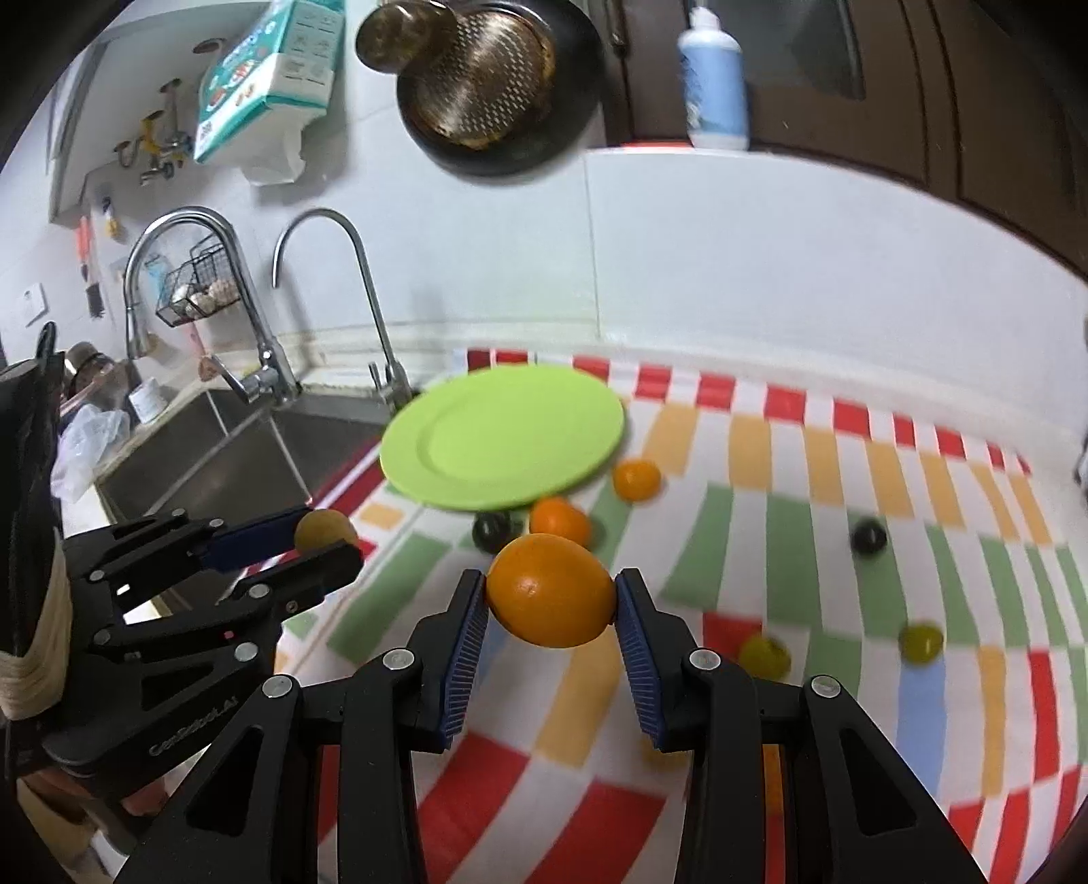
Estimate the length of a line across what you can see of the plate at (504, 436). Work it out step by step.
Real size ≈ 21.4 cm
Opposite edges: (382, 467), (626, 409)
Apparent size = sqrt((626 - 382)^2 + (467 - 409)^2) = 251 px
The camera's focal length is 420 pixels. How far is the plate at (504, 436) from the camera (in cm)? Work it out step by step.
Depth = focal length * real size / apparent size = 420 * 21.4 / 251 = 35.8 cm
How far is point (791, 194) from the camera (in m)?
0.265
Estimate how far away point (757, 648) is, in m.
0.176
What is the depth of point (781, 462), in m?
0.311
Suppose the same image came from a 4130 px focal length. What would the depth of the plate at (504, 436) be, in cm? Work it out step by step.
Depth = focal length * real size / apparent size = 4130 * 21.4 / 251 = 352.1 cm
